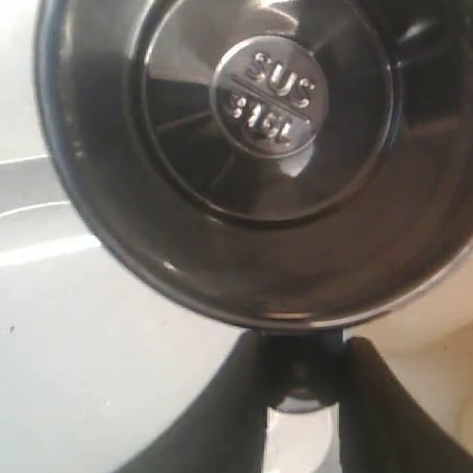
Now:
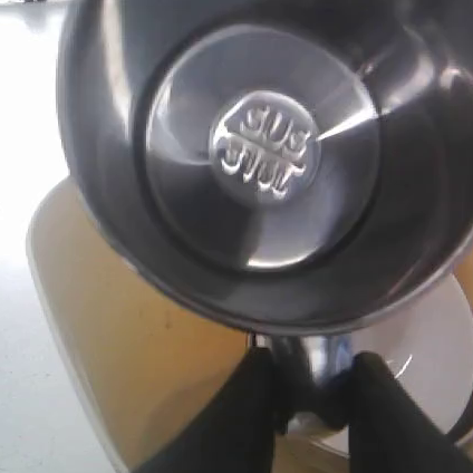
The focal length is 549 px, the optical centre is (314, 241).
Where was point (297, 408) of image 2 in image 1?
moved
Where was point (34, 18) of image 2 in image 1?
out of view
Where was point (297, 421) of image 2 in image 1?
moved
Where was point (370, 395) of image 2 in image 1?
on the gripper
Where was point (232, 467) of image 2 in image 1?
on the gripper
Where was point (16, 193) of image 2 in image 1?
out of view
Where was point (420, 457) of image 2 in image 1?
on the gripper
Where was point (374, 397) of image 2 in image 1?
on the gripper
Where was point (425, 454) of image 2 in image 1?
on the gripper
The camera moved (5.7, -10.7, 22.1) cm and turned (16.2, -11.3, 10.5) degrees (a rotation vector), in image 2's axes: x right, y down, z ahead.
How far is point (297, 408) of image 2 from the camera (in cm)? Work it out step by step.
Match in image 1: it moved, so can't triangulate
Depth: about 10.9 cm
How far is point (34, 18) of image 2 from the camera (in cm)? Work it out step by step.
Match in image 1: out of view, so can't triangulate
Depth: about 75.3 cm
